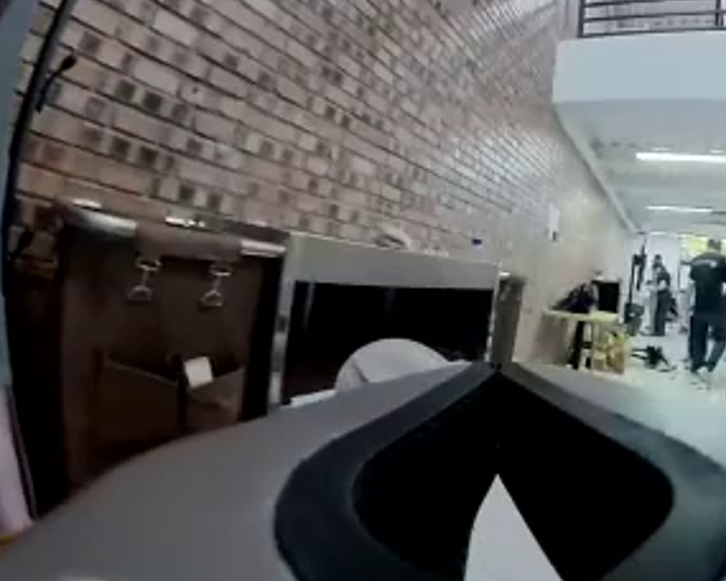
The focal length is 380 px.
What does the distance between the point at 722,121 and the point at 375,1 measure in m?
2.984

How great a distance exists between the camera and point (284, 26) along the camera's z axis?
98.6cm

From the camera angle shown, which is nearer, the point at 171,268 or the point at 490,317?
the point at 171,268

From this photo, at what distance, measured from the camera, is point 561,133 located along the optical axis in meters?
2.903

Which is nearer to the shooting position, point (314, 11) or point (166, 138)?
point (166, 138)

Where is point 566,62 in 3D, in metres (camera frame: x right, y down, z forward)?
(1.639, -1.869, 2.495)

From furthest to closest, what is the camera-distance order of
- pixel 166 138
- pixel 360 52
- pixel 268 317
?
pixel 360 52, pixel 166 138, pixel 268 317

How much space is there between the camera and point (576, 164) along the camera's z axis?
11.274 feet

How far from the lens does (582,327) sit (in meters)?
3.467

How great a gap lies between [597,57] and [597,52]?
2.07 inches

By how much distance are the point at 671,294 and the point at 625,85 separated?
3186mm

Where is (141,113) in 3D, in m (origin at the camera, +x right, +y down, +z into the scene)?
(-0.534, -0.367, 0.826)

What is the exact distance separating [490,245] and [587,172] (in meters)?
2.622

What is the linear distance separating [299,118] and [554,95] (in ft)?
8.290

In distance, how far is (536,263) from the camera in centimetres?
288.8

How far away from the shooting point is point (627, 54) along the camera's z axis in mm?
2125

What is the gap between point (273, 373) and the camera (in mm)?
682

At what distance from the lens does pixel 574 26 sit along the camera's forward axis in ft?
8.434

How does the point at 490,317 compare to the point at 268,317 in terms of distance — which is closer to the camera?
the point at 268,317

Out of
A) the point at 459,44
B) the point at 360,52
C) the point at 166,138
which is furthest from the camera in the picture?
the point at 459,44

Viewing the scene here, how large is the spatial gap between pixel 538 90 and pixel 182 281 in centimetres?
277.6

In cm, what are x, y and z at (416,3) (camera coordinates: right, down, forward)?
(15.9, -118.0, 131.4)

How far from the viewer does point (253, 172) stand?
3.517ft
